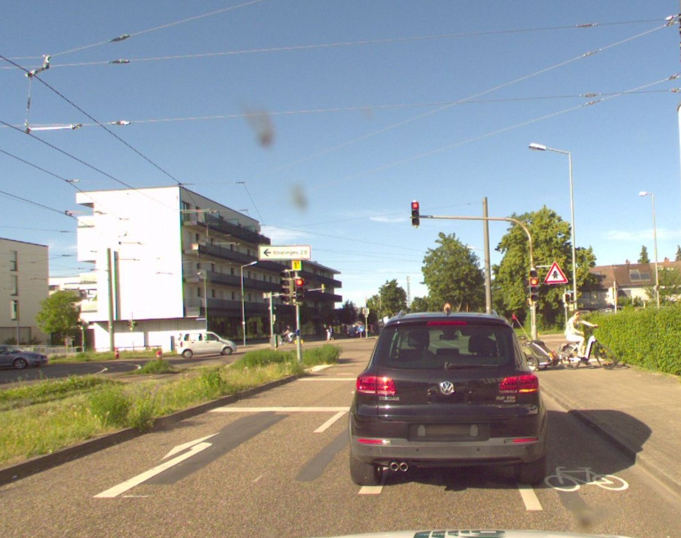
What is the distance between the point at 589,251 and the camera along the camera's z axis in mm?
47591

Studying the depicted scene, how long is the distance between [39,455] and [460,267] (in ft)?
202

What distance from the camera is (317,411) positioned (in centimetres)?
1003

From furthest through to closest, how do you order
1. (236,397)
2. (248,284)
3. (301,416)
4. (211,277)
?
(248,284), (211,277), (236,397), (301,416)

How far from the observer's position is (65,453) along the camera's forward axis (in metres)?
7.19

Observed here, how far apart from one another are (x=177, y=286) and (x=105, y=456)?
55.6 metres

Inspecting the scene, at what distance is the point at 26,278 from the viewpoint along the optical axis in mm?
77044

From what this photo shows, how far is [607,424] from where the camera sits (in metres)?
6.99

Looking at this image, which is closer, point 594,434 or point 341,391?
point 594,434

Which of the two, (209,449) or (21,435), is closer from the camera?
(209,449)

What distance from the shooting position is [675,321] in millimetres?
11618

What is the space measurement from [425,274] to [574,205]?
47466 mm

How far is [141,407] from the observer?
953 cm

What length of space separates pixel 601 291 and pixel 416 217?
5506 centimetres

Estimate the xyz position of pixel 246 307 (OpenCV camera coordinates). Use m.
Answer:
(-11.20, 5.07, 75.84)

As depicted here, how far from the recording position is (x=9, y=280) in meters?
75.0

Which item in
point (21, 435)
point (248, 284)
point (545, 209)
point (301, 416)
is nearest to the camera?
point (21, 435)

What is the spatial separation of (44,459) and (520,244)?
46548 mm

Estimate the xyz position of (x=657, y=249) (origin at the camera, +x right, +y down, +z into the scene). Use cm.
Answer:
(1765, -120, 2865)

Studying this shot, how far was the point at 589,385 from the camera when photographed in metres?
11.0

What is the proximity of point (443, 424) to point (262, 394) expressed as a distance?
28.6 ft

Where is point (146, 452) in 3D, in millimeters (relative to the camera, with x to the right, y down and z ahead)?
(-2286, 2240, 7347)

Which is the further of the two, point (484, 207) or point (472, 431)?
point (484, 207)
